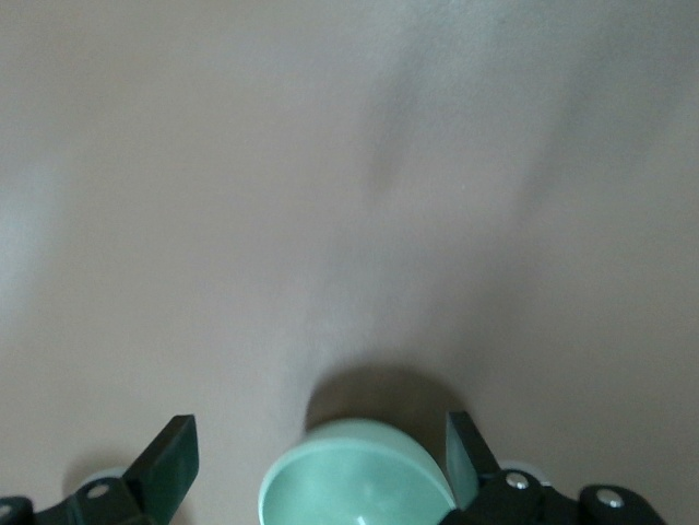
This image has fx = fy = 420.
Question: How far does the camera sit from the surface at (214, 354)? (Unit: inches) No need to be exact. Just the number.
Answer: 12

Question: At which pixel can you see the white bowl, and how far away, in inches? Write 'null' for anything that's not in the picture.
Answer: null

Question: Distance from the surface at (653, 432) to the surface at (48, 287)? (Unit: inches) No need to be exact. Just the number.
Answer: 18

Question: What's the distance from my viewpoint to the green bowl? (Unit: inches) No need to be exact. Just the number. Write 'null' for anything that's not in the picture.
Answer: 12

